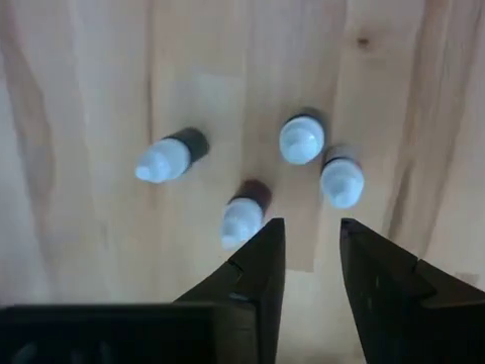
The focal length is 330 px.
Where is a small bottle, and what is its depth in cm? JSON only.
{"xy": [180, 150], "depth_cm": 14.5}
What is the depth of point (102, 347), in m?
0.036
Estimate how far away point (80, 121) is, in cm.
17.9
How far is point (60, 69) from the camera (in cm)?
17.0
